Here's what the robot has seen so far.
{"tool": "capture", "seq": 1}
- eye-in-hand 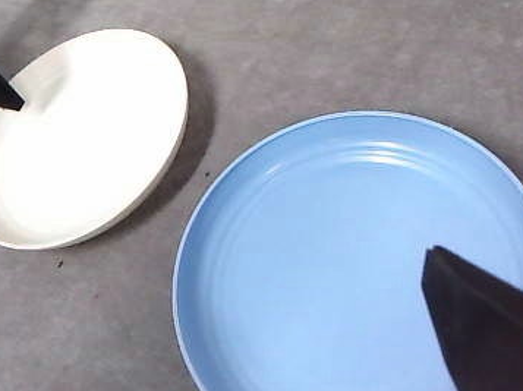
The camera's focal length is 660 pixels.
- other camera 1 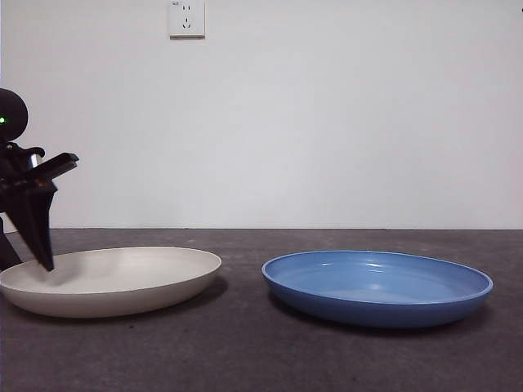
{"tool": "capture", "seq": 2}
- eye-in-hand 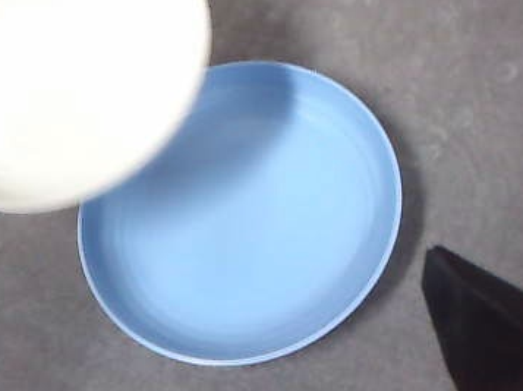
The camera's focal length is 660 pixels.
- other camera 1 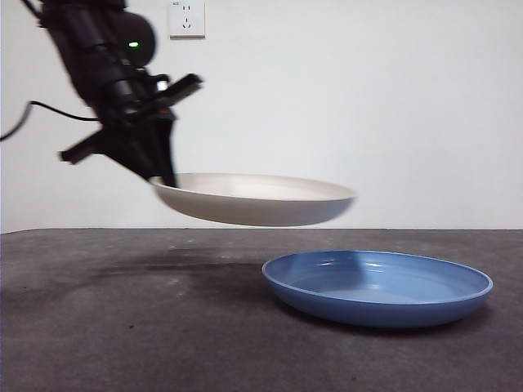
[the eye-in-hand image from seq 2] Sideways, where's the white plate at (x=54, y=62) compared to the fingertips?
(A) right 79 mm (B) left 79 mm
B
